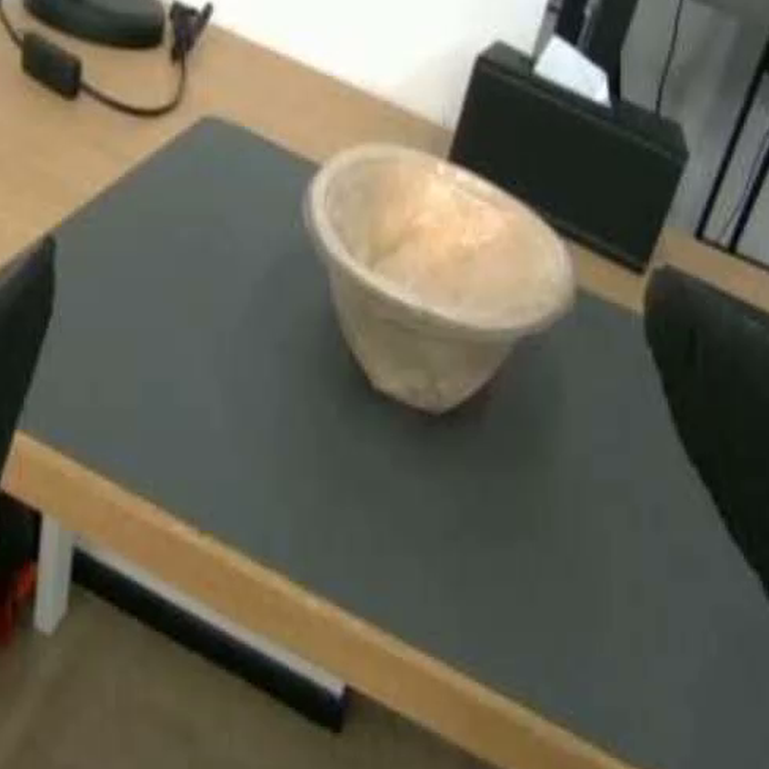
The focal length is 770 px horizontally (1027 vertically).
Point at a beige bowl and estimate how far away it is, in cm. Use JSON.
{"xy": [444, 269], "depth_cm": 50.0}
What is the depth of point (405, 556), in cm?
34.9
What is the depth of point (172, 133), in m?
0.64
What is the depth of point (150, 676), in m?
1.22
